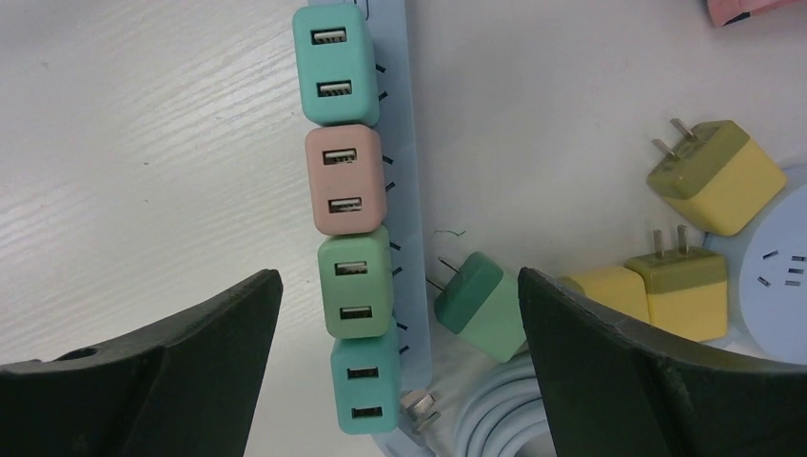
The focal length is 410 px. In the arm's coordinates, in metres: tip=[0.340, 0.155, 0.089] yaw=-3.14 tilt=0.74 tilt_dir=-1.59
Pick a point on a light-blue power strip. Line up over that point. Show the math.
Light-blue power strip: at (399, 149)
Spot straight below the gripper: (396, 260)
Error right in the picture ≈ 0.002 m
Error up in the picture ≈ 0.047 m
Picture right, in the arm's axes = (cos(yaw), sin(yaw)) = (cos(-3.14), sin(-3.14)) = (-1.000, -0.002)
Picture up, in the arm's axes = (-sin(yaw), cos(yaw)) = (0.002, -1.000)
Move = error right × picture right + error up × picture up = 0.002 × (-1.000, -0.002) + 0.047 × (0.002, -1.000) = (-0.002, -0.047) m
Goal = tip + move = (0.340, 0.155) + (-0.002, -0.047) = (0.338, 0.108) m
Length of the move = √((-0.002)² + (-0.047)²) = 0.047 m
Lined up already (within 0.02 m)? 0.047 ≥ 0.02, so no
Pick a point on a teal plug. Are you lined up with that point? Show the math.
Teal plug: at (331, 33)
Spot straight below the gripper: (396, 260)
Error right in the picture ≈ -0.023 m
Error up in the picture ≈ 0.085 m
Picture right, in the arm's axes = (cos(yaw), sin(yaw)) = (cos(-3.14), sin(-3.14)) = (-1.000, -0.002)
Picture up, in the arm's axes = (-sin(yaw), cos(yaw)) = (0.002, -1.000)
Move = error right × picture right + error up × picture up = -0.023 × (-1.000, -0.002) + 0.085 × (0.002, -1.000) = (0.023, -0.085) m
Goal = tip + move = (0.340, 0.155) + (0.023, -0.085) = (0.363, 0.070) m
Length of the move = √(0.023² + (-0.085)²) = 0.088 m
Lined up (within 0.02 m)? 0.088 ≥ 0.02, so no
